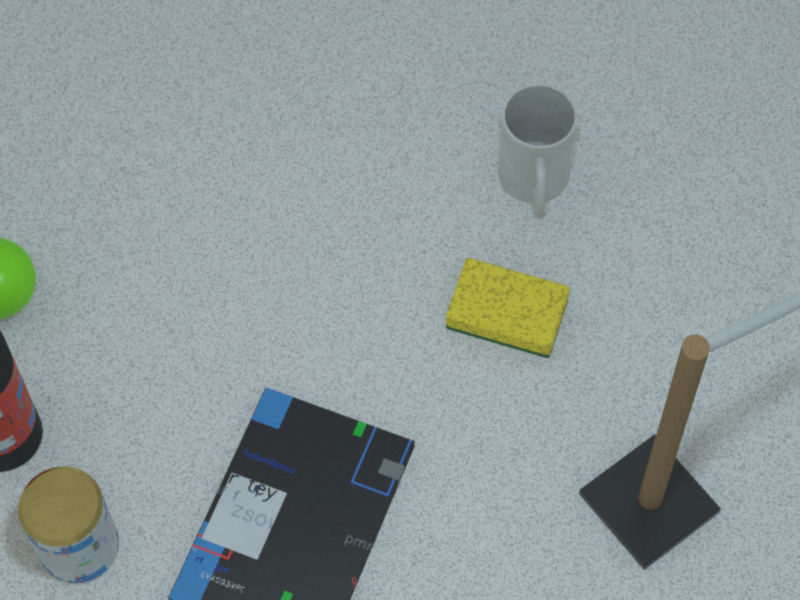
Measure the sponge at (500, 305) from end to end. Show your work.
Real size ~ 10.5 cm
Endpoints: (454, 292), (560, 322)
Size in pixels = sqrt((560 - 454)**2 + (322 - 292)**2) = 110 px
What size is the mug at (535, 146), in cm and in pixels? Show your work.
Real size ~ 12.3 cm
Endpoints: (528, 202), (544, 84)
Size in pixels = sqrt((544 - 528)**2 + (202 - 84)**2) = 119 px
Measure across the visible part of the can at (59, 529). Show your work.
Real size ~ 7.1 cm
Endpoints: (32, 543), (107, 506)
Size in pixels = sqrt((107 - 32)**2 + (543 - 506)**2) = 84 px
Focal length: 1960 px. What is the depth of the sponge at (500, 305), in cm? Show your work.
Depth = focal length * real size / size in pixels = 1960 * 10.5 / 110 = 187.1 cm
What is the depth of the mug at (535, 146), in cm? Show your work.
Depth = focal length * real size / size in pixels = 1960 * 12.3 / 119 = 202.6 cm
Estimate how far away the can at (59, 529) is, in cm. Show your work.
Depth = focal length * real size / size in pixels = 1960 * 7.1 / 84 = 165.7 cm
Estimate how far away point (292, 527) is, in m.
1.79
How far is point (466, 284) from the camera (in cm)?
188.0
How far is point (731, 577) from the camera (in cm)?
177.7
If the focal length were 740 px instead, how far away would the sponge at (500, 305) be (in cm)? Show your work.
Depth = focal length * real size / size in pixels = 740 * 10.5 / 110 = 70.6 cm
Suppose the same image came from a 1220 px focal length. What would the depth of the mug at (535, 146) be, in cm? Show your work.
Depth = focal length * real size / size in pixels = 1220 * 12.3 / 119 = 126.1 cm
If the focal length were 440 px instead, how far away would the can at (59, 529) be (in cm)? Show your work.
Depth = focal length * real size / size in pixels = 440 * 7.1 / 84 = 37.2 cm
